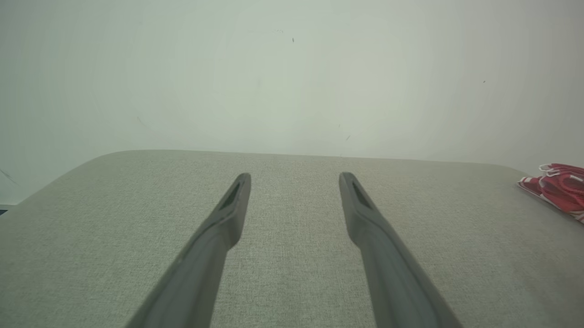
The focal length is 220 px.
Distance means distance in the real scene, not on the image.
Between pixel (185, 131) and pixel (507, 236), the distance is 73.5 cm.
From the viewpoint of this photo, pixel (383, 313) is 6.3 cm away.
The estimated depth of pixel (507, 236) from the camera is 30.4 cm.
Pixel (528, 120) lies at roughly 68.7 cm from the camera.
The distance between the lens and pixel (165, 137) is 63.9 cm.
Pixel (477, 202) has a depth from the camera of 37.2 cm.
The camera is separated from pixel (247, 33) by 53.8 cm.
